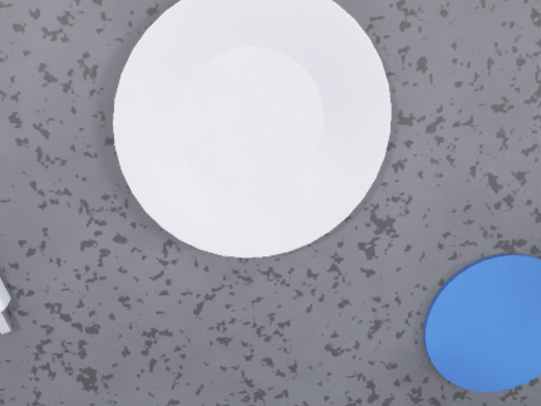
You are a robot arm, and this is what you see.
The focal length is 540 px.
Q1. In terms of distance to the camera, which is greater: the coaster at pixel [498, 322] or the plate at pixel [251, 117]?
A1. the coaster

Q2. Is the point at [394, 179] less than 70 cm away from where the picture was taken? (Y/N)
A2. Y

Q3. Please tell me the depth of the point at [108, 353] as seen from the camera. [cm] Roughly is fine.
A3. 35 cm

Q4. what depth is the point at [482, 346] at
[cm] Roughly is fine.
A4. 39 cm

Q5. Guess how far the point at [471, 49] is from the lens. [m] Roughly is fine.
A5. 0.33 m

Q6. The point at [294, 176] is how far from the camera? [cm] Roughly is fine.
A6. 33 cm

